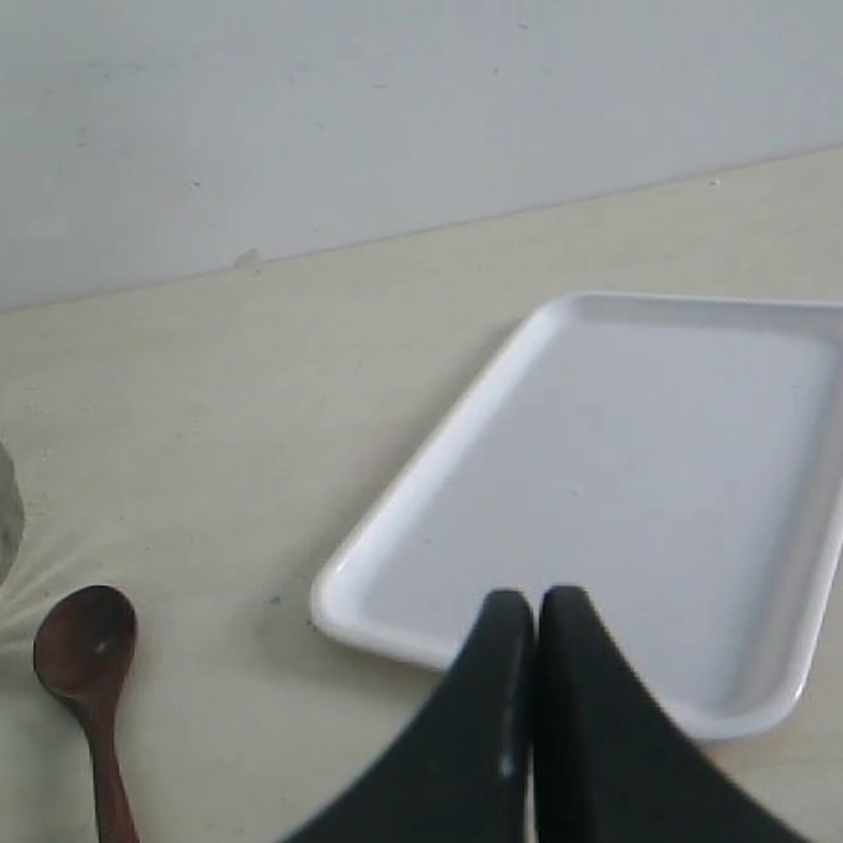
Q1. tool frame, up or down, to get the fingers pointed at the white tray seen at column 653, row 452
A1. Shift down.

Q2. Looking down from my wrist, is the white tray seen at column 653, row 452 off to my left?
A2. No.

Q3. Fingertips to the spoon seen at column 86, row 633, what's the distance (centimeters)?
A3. Close to 32.7 cm.

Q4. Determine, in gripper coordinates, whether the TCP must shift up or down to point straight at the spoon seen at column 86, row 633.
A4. Shift down.

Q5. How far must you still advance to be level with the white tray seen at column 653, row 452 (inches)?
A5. 11.3 in more.

